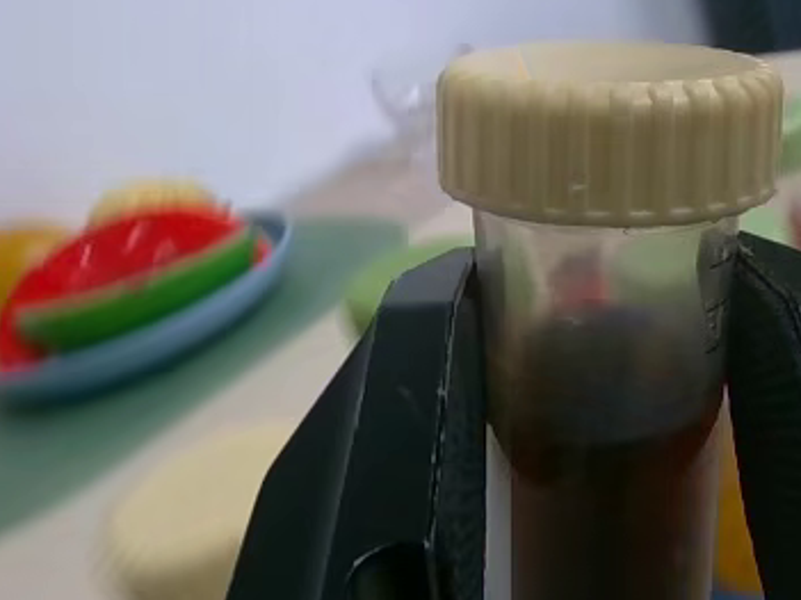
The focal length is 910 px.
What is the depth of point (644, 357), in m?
0.082
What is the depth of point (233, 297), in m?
0.486
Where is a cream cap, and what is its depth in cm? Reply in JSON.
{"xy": [610, 133], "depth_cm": 7.3}
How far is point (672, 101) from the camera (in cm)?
7.3
